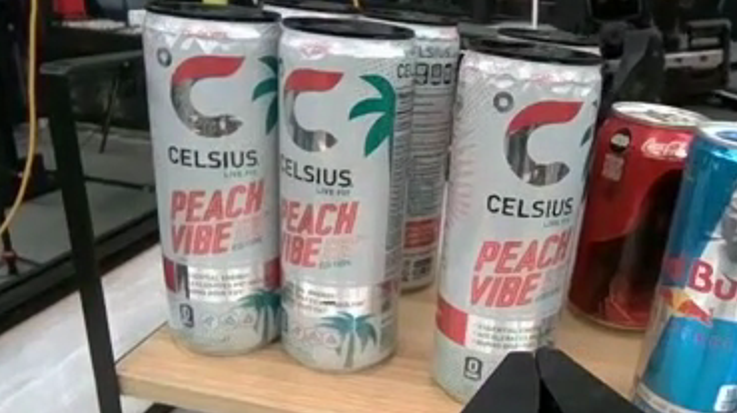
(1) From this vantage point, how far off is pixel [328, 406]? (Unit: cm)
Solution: 28.6 centimeters
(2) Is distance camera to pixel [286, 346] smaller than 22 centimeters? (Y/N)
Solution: N
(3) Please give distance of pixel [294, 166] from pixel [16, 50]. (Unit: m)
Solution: 2.542 meters
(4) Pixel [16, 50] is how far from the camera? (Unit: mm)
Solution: 2482 millimeters
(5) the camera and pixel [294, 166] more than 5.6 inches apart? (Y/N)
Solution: Y
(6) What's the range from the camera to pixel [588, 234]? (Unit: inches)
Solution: 13.8 inches
